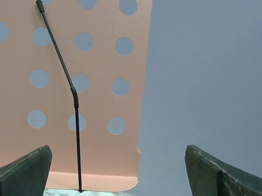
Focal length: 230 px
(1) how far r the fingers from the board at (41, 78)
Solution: 137 millimetres
